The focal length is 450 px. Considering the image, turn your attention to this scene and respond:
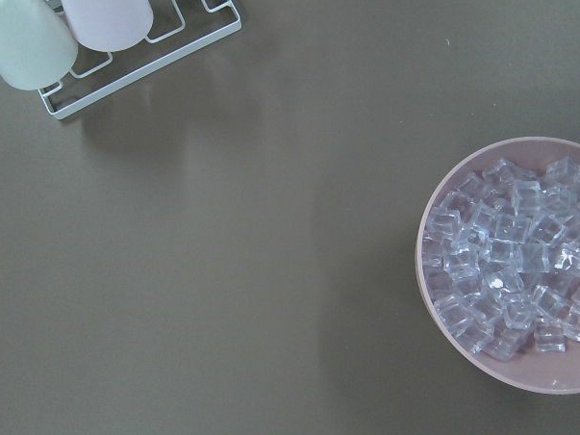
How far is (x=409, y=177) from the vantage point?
458 millimetres

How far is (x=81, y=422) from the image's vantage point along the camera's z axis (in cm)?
41.8

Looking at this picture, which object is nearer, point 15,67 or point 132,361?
point 15,67

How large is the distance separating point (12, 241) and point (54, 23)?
22.3 cm

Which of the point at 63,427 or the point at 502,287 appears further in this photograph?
the point at 63,427

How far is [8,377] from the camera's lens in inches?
16.81

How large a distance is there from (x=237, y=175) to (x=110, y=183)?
133 mm

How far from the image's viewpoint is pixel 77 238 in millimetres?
453

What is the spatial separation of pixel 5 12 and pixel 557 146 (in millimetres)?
443

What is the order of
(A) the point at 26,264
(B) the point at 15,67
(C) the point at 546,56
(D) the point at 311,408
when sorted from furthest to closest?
(C) the point at 546,56 > (A) the point at 26,264 > (D) the point at 311,408 > (B) the point at 15,67

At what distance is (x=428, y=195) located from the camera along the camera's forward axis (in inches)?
17.88

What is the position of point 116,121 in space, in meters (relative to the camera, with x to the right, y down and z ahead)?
(-0.185, -0.102, 0.477)

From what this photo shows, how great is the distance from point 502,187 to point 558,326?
12.9 centimetres

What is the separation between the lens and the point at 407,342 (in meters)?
0.43

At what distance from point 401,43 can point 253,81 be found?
16.5 cm

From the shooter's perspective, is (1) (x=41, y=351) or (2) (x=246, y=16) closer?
(1) (x=41, y=351)

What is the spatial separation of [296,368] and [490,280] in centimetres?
19.1

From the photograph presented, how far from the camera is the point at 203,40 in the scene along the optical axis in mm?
484

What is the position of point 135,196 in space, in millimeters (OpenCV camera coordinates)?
(-160, -21, 460)

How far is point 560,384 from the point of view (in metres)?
0.34

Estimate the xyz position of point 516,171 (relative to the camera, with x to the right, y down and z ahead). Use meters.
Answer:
(0.196, -0.039, 0.390)

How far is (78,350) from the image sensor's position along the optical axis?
431 mm

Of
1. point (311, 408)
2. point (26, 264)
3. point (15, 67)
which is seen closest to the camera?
point (15, 67)
